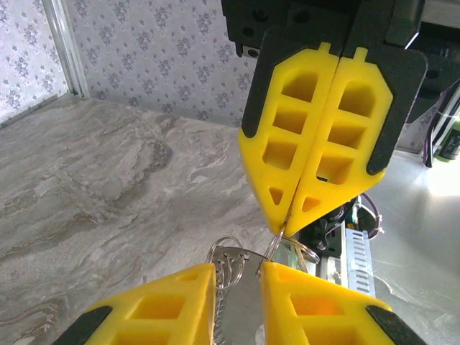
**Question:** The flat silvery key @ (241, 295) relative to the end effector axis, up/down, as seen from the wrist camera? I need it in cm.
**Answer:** 25.4 centimeters down.

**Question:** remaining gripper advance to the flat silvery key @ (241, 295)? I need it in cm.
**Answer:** Approx. 21.5 centimeters.

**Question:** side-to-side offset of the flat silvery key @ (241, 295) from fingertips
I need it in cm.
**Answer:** Something like 0.7 centimeters to the right.

